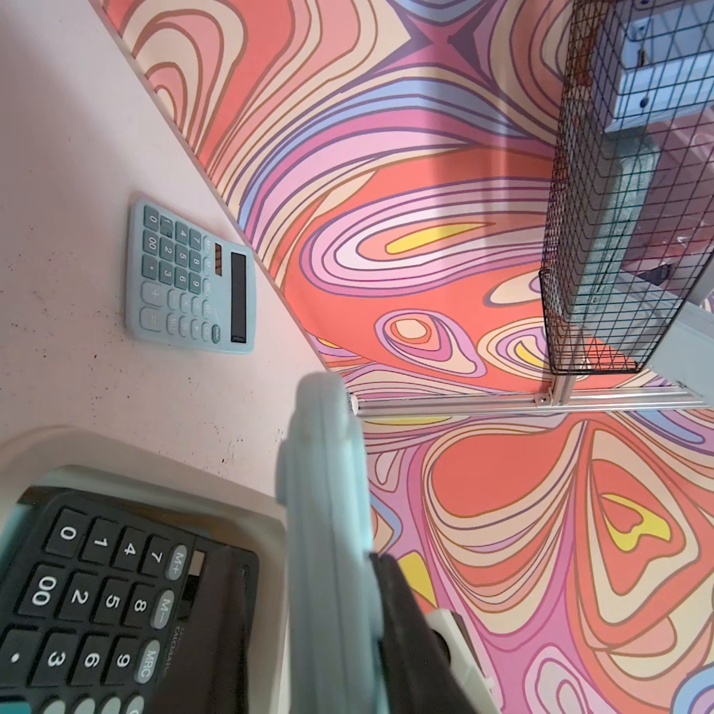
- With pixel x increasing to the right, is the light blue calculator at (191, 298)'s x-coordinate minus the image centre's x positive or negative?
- negative
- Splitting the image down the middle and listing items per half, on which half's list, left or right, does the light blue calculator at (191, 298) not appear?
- right
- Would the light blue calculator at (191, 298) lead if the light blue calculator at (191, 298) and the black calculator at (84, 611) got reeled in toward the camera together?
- no
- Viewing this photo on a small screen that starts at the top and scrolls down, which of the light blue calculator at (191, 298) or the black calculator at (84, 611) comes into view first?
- the light blue calculator
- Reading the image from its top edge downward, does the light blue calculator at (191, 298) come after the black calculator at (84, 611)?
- no
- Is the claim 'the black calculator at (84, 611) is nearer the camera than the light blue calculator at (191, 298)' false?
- no
